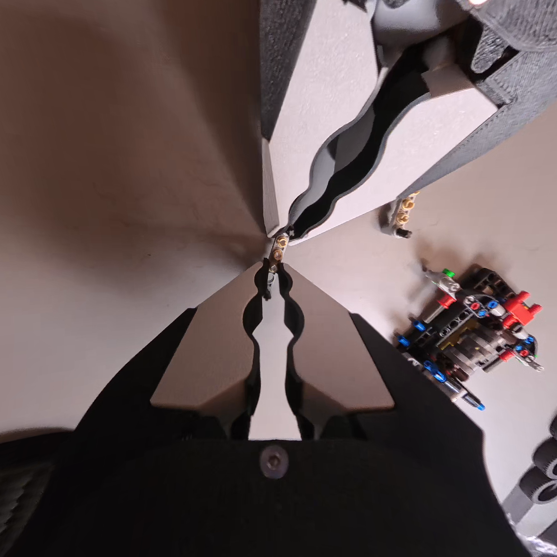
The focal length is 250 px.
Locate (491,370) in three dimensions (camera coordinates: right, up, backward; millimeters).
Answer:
(186, -80, -217)

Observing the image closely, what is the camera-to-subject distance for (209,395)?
0.06 m

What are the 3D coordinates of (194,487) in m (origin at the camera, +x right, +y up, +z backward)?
(-0.015, -0.038, -0.045)

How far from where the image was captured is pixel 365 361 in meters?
0.07

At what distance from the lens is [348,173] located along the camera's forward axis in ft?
0.37

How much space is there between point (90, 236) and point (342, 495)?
0.564 ft

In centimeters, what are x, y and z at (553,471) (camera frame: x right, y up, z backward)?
(28.8, -20.3, -25.8)

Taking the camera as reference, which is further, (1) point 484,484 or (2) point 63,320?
(2) point 63,320

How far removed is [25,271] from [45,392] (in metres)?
0.09

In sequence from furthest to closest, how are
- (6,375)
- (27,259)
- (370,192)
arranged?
1. (6,375)
2. (27,259)
3. (370,192)

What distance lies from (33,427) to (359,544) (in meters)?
0.26

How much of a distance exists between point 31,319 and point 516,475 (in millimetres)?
479

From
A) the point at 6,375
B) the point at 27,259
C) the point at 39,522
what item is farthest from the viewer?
the point at 6,375

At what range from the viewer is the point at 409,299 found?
7.30 inches

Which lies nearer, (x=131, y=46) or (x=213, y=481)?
(x=213, y=481)

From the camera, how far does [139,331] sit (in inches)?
6.66

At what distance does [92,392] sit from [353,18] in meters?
0.24

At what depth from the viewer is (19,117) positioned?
0.13m

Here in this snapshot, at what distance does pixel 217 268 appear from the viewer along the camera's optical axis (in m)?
0.16

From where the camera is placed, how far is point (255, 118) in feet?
0.45

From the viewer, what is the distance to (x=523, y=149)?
15.9 centimetres

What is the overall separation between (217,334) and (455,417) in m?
0.07

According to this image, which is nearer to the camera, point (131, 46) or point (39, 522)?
point (39, 522)
